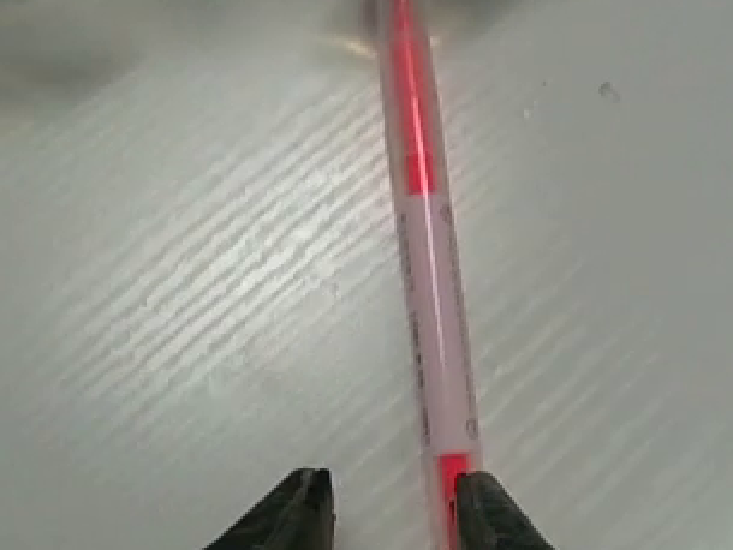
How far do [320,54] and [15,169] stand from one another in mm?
63

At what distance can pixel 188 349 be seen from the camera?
0.176m

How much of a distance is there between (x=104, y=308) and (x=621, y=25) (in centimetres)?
11.9

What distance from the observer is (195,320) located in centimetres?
17.8

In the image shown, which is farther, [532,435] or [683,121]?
[683,121]

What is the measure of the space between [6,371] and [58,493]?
2.5 centimetres

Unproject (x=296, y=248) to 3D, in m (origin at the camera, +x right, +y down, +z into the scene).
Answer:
(-0.013, -0.005, 0.183)

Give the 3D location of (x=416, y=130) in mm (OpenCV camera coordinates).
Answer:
(10, -27, 186)

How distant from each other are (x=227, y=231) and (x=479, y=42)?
0.213ft

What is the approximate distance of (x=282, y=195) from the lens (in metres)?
0.186

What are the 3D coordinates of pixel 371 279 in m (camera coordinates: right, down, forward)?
(0.001, 0.001, 0.181)

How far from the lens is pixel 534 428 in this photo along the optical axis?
0.571ft

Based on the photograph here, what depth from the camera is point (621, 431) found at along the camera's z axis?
0.175 meters

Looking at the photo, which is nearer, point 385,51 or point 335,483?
point 335,483

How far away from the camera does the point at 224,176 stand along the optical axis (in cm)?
18.7

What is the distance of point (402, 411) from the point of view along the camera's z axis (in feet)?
0.571

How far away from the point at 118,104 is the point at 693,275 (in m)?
0.117

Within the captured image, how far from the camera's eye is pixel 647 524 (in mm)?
170

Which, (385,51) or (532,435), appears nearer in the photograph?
(532,435)

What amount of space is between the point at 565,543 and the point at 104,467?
0.280ft

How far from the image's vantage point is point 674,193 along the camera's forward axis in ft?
0.621
